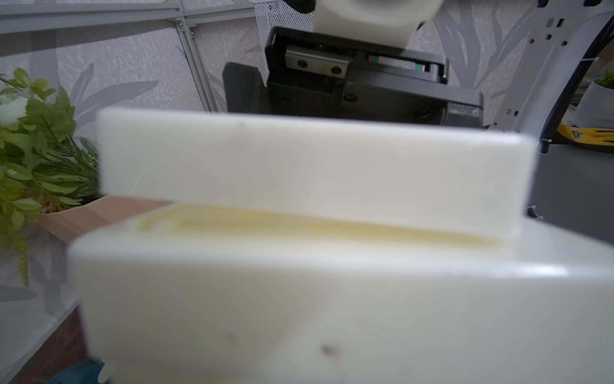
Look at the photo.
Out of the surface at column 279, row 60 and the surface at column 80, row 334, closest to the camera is the surface at column 279, row 60.
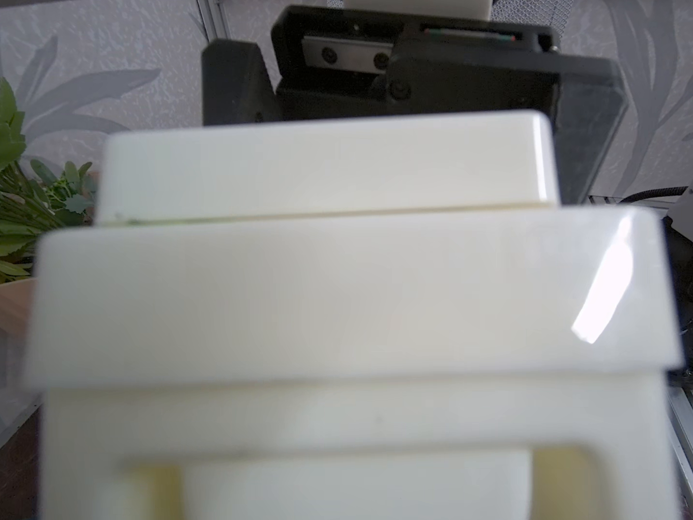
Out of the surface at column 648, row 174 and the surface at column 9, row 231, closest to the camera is the surface at column 9, row 231.
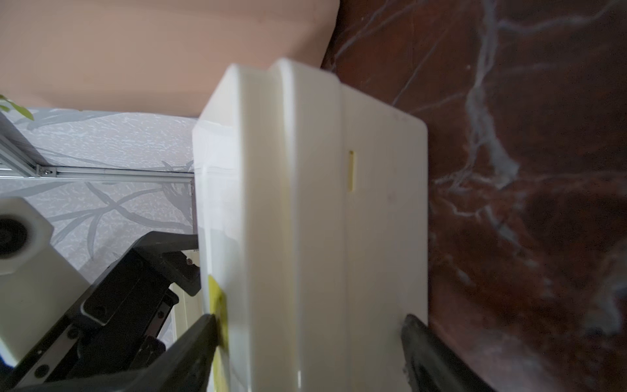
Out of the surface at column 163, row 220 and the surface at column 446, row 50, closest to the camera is the surface at column 446, row 50.
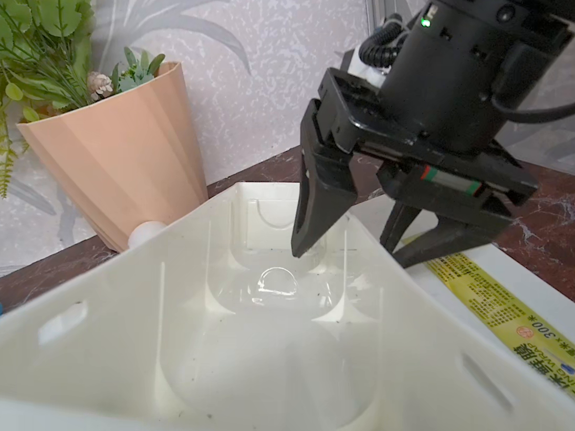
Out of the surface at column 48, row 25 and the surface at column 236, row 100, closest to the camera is the surface at column 48, row 25.
